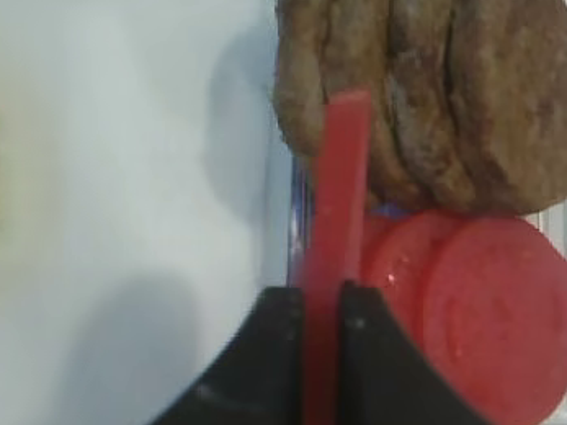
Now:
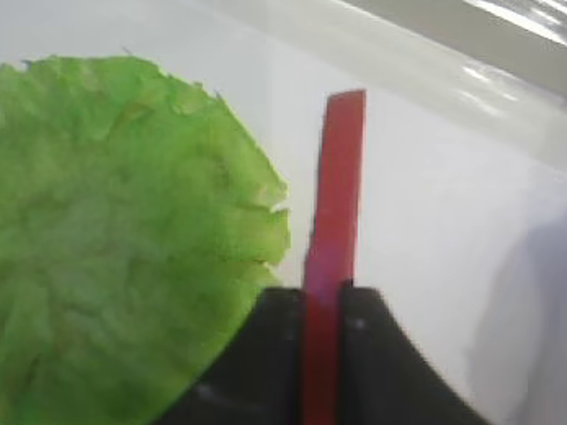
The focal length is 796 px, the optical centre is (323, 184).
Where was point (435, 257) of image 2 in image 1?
[150, 86]
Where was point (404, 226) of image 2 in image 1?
[114, 67]
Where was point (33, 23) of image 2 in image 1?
out of view
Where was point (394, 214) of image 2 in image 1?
[102, 60]
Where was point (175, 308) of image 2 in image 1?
out of view
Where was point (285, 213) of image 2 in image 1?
out of view
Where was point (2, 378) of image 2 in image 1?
out of view
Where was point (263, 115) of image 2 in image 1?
out of view
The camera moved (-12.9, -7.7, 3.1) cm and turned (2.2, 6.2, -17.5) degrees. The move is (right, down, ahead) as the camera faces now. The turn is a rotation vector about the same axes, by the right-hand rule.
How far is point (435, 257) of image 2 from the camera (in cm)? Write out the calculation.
In image 1: (150, 86)
Lens distortion: small
Corrected for the turn = (150, 86) rotated by (-2.2, -6.2, 17.5) degrees = (94, 52)
Shift in x = 94 - 435 = -341 px
Pixels from centre = 94 - 323 = -229 px
Depth = (focal length × move right - pixels from centre × move ahead) / shift = (796 × (-12.9) - (-229) × 3.1) / (-341) = (-10268.4 - (-709.9)) / (-341) = -9558.5 / (-341) = 28.0 cm
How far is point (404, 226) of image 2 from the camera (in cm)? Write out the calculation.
In image 1: (114, 67)
Lens distortion: small
Corrected for the turn = (114, 67) rotated by (-2.2, -6.2, 17.5) degrees = (64, 22)
Shift in x = 64 - 404 = -340 px
Pixels from centre = 64 - 323 = -259 px
Depth = (focal length × move right - pixels from centre × move ahead) / shift = (796 × (-12.9) - (-259) × 3.1) / (-340) = (-10268.4 - (-802.9)) / (-340) = -9465.5 / (-340) = 27.8 cm
